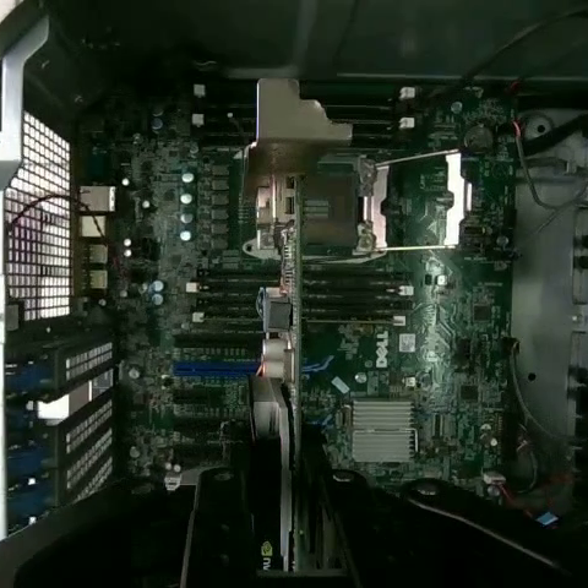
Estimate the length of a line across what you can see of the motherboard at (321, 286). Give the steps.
Actual size ≈ 30.1 cm
Endpoints: (84, 283), (510, 289)
Apparent size = sqrt((510 - 84)^2 + (289 - 283)^2) = 426 px
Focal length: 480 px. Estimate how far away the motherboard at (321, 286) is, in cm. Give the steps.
Depth = focal length * actual size / apparent size = 480 * 30.1 / 426 = 33.9 cm
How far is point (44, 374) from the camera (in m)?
0.24
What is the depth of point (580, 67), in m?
0.31
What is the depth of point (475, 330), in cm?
34.5
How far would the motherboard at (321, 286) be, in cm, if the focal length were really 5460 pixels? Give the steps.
Depth = focal length * actual size / apparent size = 5460 * 30.1 / 426 = 385.8 cm
